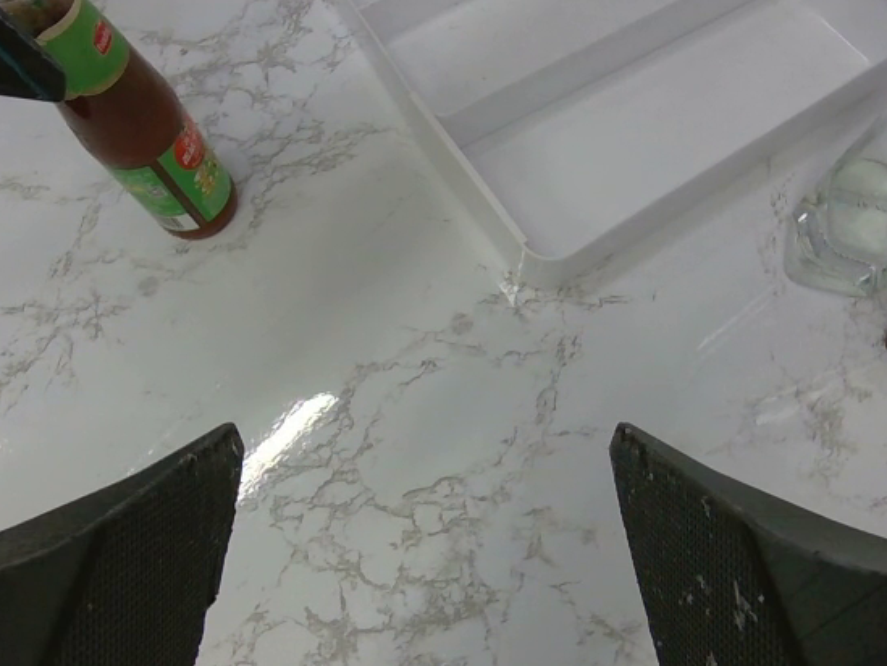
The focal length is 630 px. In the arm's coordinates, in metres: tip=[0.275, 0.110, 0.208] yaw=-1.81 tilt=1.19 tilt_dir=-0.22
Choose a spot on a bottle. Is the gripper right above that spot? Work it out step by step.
Bottle: at (128, 117)
Where the gripper would land: (451, 511)
Offset right in the picture ≈ -0.144 m
Offset up in the picture ≈ 0.171 m
Picture right, in the arm's axes = (cos(yaw), sin(yaw)) = (cos(-1.81), sin(-1.81)) = (-0.237, -0.972)
Picture up, in the arm's axes = (-sin(yaw), cos(yaw)) = (0.972, -0.237)
Move = offset right * picture right + offset up * picture up = -0.144 * (-0.237, -0.972) + 0.171 * (0.972, -0.237) = (0.200, 0.099) m
New position = tip + move = (0.275, 0.110) + (0.200, 0.099) = (0.475, 0.209) m
Distance to move = sqrt(0.200^2 + 0.099^2) = 0.223 m
Lined up (within 0.02 m)? 0.223 >= 0.02, so no
